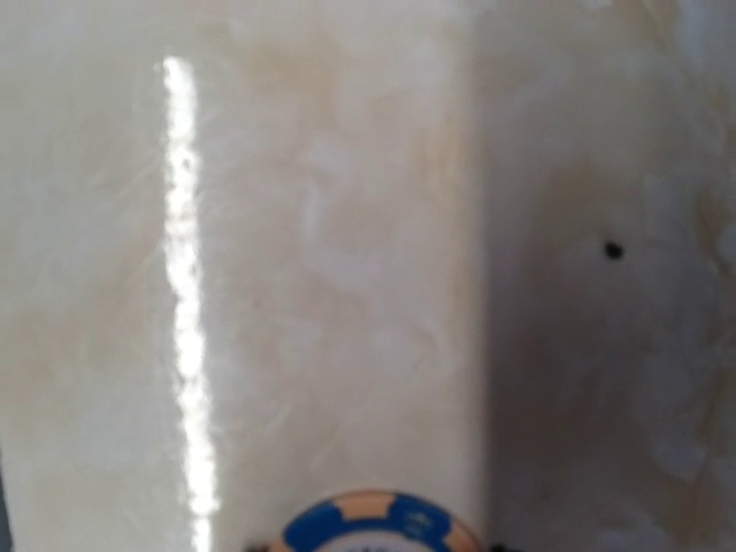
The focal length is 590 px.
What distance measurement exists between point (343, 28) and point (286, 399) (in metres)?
0.059

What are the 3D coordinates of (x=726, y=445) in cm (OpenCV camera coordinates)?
(6.4, 3.0, 9.1)

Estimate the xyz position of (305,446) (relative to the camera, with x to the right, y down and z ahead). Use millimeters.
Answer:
(-9, 27, 92)

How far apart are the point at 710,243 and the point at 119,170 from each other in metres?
0.098

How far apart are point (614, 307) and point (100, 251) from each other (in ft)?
0.274

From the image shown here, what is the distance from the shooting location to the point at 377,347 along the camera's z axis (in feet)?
0.298

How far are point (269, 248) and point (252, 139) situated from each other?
0.056 feet

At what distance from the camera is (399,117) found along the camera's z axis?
85mm

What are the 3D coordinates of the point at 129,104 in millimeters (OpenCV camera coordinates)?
(-38, -28, 89)

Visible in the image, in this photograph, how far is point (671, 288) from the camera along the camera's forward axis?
90mm

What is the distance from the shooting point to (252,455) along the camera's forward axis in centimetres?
9.2

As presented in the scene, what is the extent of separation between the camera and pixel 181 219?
9.0cm

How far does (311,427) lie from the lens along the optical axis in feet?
0.302

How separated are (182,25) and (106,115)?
0.019 meters

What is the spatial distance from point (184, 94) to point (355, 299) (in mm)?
42

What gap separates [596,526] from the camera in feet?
0.305

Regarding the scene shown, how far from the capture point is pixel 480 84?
8.4 centimetres

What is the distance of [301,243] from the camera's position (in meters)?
0.090
